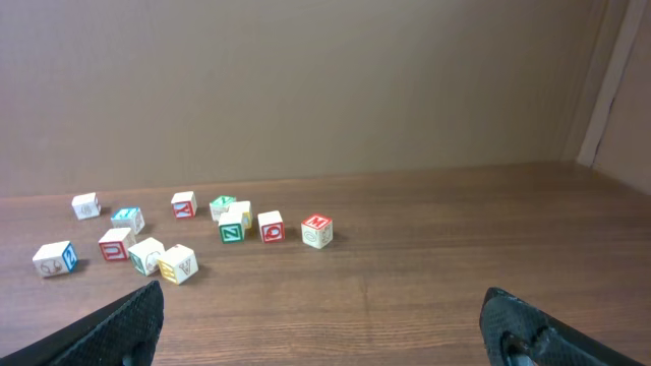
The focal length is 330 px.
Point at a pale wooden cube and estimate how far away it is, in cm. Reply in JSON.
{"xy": [55, 257], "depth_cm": 39.1}
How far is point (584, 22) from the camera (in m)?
0.54
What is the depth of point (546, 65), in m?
0.57
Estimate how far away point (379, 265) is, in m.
0.39
